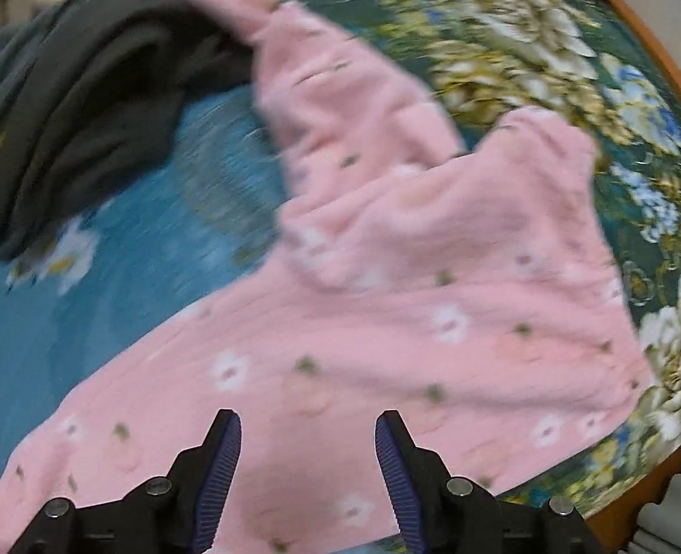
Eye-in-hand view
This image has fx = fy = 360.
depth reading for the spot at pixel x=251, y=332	11.1 inches
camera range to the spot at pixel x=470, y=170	10.7 inches
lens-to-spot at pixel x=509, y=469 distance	10.1 inches
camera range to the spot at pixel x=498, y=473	10.1 inches
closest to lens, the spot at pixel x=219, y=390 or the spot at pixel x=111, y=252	the spot at pixel x=219, y=390
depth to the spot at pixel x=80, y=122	11.0 inches
